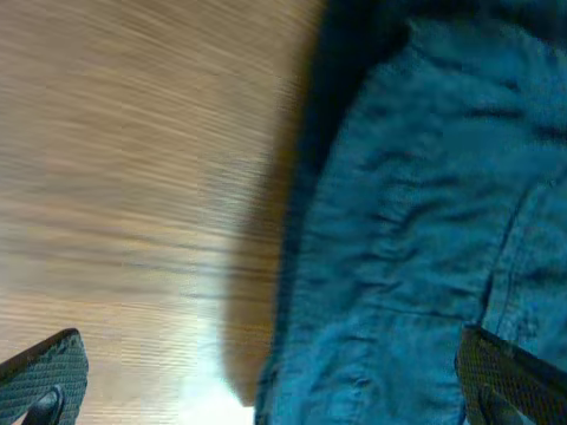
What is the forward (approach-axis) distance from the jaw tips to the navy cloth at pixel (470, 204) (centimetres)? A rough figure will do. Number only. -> 11
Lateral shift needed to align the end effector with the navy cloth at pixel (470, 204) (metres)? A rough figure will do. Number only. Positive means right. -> 0.10
